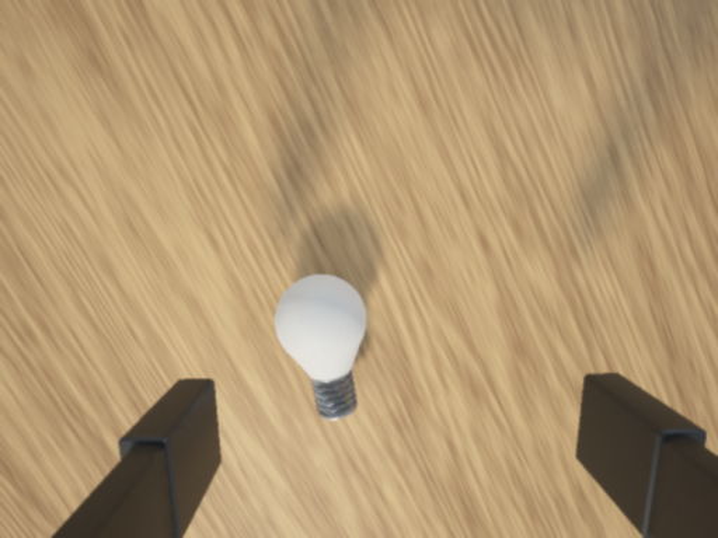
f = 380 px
Prompt: Give me the depth of the bulb near column 324, row 338.
[A] 0.059 meters [B] 0.105 meters
Response: [B] 0.105 meters

Prompt: Looking at this photo, what's the depth of pixel column 255, row 9?
[A] 0.115 meters [B] 0.060 meters
Response: [A] 0.115 meters

Prompt: In this picture, how far from the camera is pixel column 567, row 149?
[A] 0.122 meters [B] 0.175 meters
Response: [A] 0.122 meters

Prompt: What is the true 3D distance from the bulb near column 324, row 338 to pixel column 255, row 9?
[A] 0.430 meters [B] 0.210 meters [C] 0.102 meters [D] 0.883 meters
Response: [C] 0.102 meters

Prompt: How far is pixel column 132, row 217 from me, looking through this camera?
[A] 0.235 meters [B] 0.127 meters [C] 0.435 meters [D] 0.803 meters
Response: [B] 0.127 meters

Prompt: Estimate the distance between the camera and pixel column 161, row 128.
[A] 0.057 meters [B] 0.122 meters [C] 0.027 meters [D] 0.259 meters
Response: [B] 0.122 meters

